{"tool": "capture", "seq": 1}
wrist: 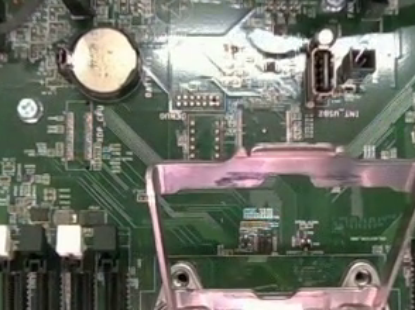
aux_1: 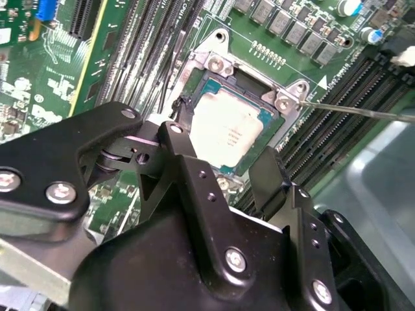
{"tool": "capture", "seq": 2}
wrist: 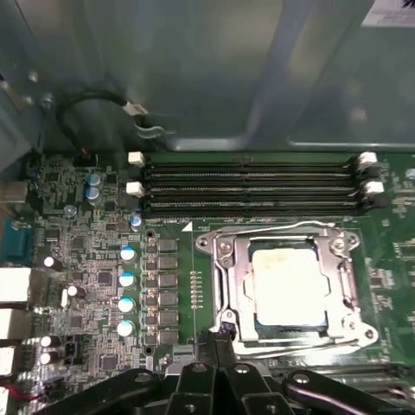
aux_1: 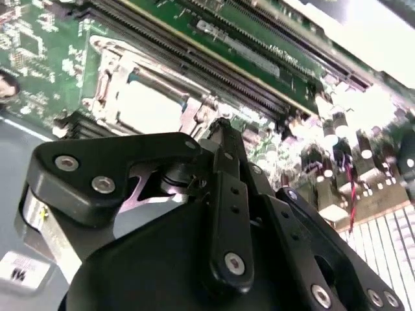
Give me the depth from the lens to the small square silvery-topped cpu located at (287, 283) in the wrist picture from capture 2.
19.8 centimetres.
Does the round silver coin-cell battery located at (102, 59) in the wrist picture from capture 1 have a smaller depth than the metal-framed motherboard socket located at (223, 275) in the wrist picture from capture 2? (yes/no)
Yes.
